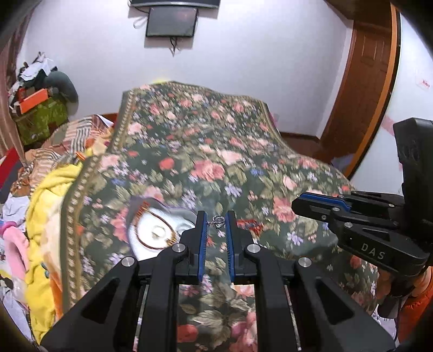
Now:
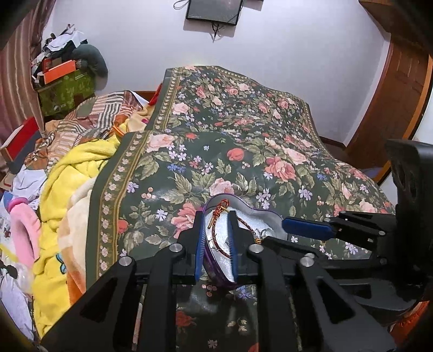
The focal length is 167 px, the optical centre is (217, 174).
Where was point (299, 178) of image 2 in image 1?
[227, 177]
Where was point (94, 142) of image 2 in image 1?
[64, 168]
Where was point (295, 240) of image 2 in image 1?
[223, 234]
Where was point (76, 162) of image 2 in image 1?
[51, 186]
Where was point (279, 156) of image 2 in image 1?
[211, 159]
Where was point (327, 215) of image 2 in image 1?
[264, 208]
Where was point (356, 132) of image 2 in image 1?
[327, 122]
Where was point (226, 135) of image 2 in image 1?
[164, 148]
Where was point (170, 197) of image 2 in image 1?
[112, 205]
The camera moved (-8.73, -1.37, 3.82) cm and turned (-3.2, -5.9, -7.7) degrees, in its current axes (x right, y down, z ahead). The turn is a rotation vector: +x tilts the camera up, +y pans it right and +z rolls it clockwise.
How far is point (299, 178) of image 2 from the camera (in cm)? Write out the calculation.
Same point in image 1: (227, 177)
Lens distortion: too large to triangulate
Depth by eye ≈ 25.1 cm
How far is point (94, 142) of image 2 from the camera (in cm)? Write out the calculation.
Same point in image 1: (64, 168)
Lens distortion: too large to triangulate
Depth by eye ≈ 30.5 cm
